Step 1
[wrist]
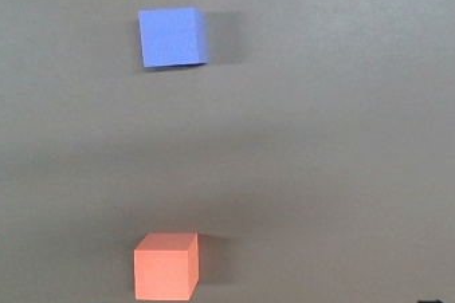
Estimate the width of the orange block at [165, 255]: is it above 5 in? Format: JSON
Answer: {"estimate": false}
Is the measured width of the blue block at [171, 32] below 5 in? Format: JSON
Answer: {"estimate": true}
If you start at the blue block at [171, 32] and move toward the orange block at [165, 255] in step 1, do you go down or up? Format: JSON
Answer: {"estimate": "down"}
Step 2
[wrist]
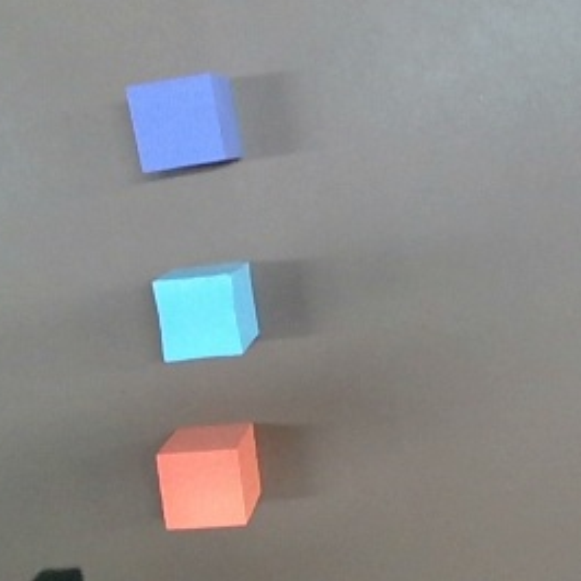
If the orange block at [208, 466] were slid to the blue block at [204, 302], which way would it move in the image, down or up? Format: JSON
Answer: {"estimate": "up"}
